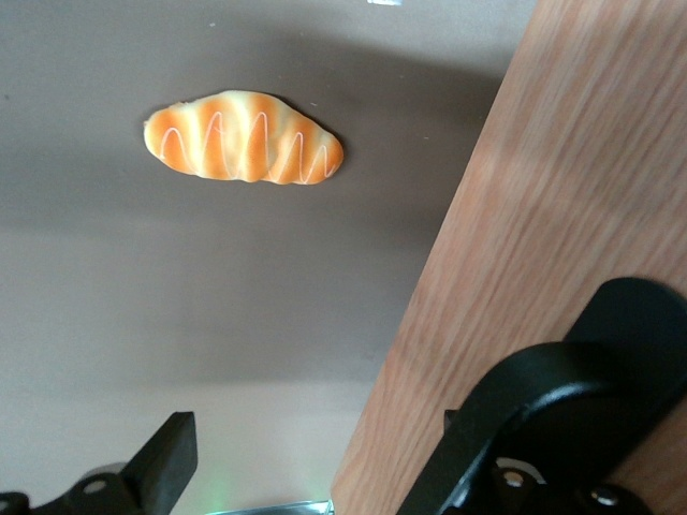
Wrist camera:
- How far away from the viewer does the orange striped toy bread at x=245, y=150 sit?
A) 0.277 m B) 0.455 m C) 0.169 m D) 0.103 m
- A) 0.277 m
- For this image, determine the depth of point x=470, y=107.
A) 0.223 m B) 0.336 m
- B) 0.336 m
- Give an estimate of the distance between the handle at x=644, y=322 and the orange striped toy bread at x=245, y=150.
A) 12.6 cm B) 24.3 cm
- B) 24.3 cm
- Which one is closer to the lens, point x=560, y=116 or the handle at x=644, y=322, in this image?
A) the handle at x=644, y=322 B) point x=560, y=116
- A) the handle at x=644, y=322
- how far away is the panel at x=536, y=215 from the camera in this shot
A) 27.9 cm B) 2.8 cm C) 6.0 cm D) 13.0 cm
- D) 13.0 cm
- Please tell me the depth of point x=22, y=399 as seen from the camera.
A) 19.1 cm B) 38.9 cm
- B) 38.9 cm
